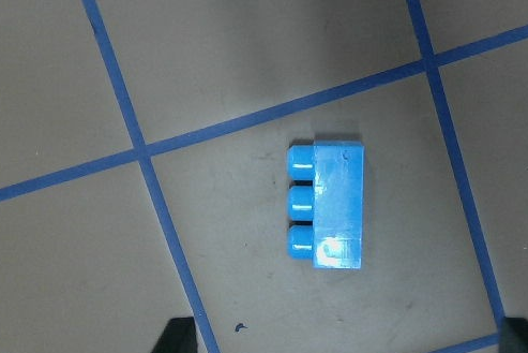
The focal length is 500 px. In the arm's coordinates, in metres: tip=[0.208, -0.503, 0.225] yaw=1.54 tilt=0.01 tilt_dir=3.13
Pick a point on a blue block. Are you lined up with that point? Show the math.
Blue block: pixel (329, 202)
Going straight down, the gripper lands at: (331, 196)
Error right in the image: about -0.002 m
Error up in the image: about -0.004 m
Image right, in the arm's axes = (cos(yaw), sin(yaw)) = (cos(1.54), sin(1.54)) = (0.031, 1.000)
Image up, in the arm's axes = (-sin(yaw), cos(yaw)) = (-1.000, 0.031)
Move = error right * image right + error up * image up = -0.002 * (0.031, 1.000) + (-0.004) * (-1.000, 0.031) = (0.004, -0.002) m
Goal = tip + move = (0.208, -0.503) + (0.004, -0.002) = (0.212, -0.505) m
Length of the move = sqrt(0.004^2 + (-0.002)^2) = 0.004 m
Lined up (within 0.02 m)? 0.004 < 0.02, so yes
